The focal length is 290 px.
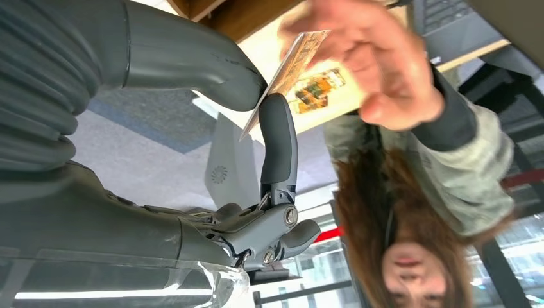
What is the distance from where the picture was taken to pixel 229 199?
154.8 centimetres

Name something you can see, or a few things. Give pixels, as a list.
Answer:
- card [285,71]

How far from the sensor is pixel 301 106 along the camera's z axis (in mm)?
639
